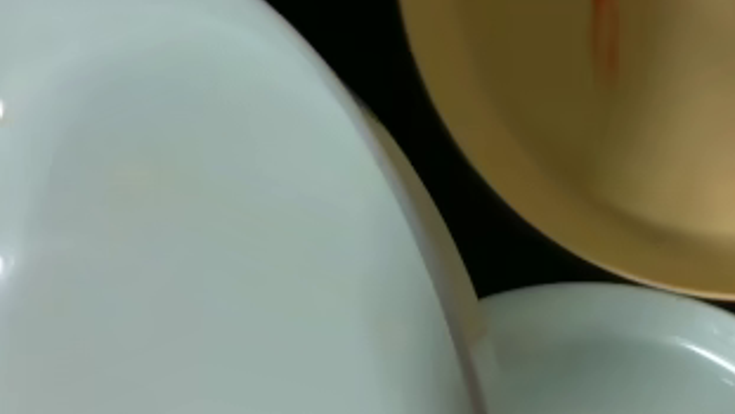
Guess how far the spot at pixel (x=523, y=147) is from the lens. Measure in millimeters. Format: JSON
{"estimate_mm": 215}
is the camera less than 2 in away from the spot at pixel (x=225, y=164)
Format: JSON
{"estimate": false}
